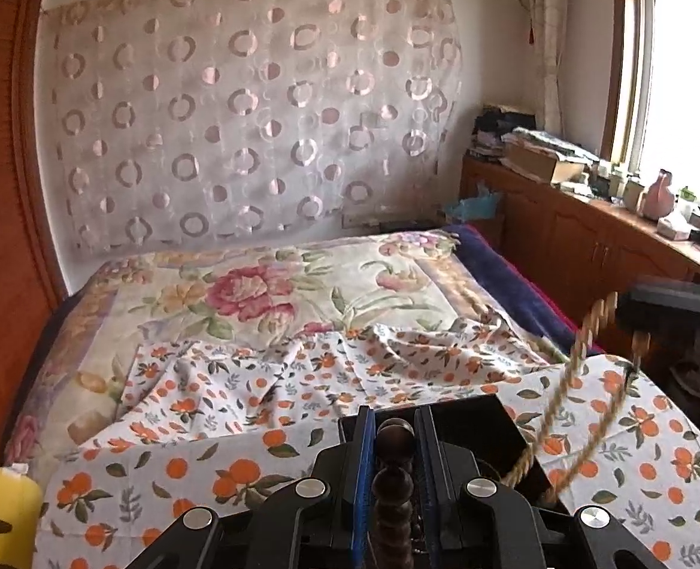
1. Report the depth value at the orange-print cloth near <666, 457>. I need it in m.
0.235 metres.
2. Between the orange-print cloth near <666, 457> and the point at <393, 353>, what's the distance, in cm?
59.3 centimetres.
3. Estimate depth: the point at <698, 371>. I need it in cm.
103.0 centimetres.
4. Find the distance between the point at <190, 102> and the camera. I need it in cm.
158.9 centimetres.
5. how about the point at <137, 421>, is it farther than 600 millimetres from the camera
No.
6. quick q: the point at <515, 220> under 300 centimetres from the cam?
Yes.
